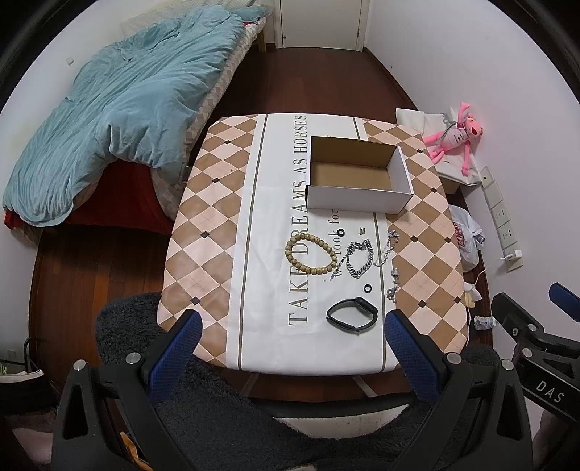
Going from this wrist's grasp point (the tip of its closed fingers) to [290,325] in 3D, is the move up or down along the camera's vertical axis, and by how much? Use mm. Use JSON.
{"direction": "down", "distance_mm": 84}

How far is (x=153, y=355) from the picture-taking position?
0.067 m

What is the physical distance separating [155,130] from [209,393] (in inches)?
19.95

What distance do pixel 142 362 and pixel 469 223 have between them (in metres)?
0.985

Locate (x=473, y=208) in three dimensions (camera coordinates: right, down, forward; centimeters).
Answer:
(82.1, -16.9, 74.9)

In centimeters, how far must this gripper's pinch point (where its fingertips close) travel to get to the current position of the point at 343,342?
22.2

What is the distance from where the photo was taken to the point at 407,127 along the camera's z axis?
0.482m

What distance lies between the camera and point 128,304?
29.4 centimetres

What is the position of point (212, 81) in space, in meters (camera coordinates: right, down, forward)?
(-0.260, -0.541, 0.550)

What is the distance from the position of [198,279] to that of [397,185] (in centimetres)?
39.3

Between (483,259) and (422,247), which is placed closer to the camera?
(422,247)

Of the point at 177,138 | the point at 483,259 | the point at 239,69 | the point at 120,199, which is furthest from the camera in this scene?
the point at 239,69

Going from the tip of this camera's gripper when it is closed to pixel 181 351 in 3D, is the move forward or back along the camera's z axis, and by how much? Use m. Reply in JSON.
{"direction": "back", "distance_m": 0.048}

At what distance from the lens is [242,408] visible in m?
0.246

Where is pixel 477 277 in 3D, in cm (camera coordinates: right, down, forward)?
(80.1, 13.5, 70.2)

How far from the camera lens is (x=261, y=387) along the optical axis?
0.651 metres

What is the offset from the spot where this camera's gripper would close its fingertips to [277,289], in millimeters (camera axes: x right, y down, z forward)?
(-22, 32, 208)

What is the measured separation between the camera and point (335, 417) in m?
0.277

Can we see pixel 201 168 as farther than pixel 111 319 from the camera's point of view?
Yes

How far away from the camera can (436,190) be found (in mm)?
403

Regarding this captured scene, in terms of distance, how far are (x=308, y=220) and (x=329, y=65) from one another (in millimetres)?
1861

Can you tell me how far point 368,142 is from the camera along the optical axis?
366 mm

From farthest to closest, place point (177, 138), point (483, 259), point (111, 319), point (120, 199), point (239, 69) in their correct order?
point (239, 69), point (483, 259), point (120, 199), point (177, 138), point (111, 319)

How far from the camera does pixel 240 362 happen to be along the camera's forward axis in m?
0.299

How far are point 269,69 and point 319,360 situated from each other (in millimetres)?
1995

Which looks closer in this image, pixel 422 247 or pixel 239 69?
pixel 422 247

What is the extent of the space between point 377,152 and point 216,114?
119.7 cm
